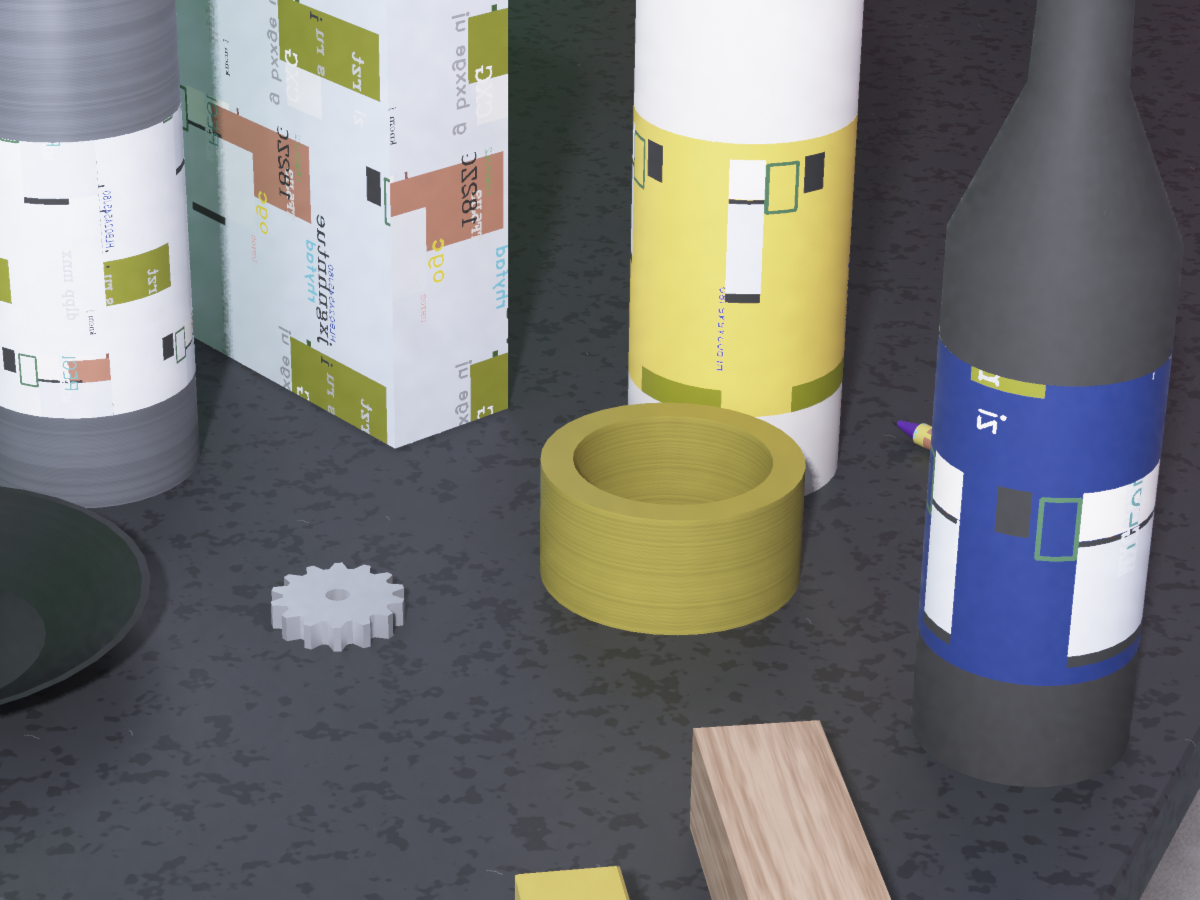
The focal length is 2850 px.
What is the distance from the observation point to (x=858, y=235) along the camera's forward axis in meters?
1.42

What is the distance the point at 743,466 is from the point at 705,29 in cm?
17.0

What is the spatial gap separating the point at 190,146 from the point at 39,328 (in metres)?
0.17

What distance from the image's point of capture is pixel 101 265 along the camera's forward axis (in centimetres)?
109.9

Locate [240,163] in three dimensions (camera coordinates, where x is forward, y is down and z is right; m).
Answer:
(1.221, -0.123, -0.154)

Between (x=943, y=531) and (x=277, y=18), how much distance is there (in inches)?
15.24

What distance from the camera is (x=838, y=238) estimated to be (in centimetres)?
112.3

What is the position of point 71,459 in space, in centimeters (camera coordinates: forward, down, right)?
(113.3, 0.4, -21.0)

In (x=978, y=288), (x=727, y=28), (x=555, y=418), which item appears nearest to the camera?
(x=978, y=288)

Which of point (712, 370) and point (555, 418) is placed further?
point (555, 418)

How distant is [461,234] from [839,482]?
0.19 meters

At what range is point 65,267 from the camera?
1.10 m

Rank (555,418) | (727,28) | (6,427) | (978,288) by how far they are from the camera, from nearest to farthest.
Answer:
(978,288) < (727,28) < (6,427) < (555,418)

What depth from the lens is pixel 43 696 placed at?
1013 mm

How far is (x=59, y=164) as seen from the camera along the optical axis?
1078mm

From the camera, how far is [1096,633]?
94.7 centimetres

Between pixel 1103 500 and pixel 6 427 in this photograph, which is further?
pixel 6 427

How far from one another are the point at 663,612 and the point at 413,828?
155 mm

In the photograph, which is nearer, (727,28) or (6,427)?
(727,28)

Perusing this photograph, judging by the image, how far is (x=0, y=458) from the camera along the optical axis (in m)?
1.15

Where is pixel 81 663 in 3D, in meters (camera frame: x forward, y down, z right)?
(0.987, 0.074, -0.179)

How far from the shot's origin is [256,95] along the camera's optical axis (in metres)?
1.20

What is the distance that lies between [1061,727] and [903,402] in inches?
12.06
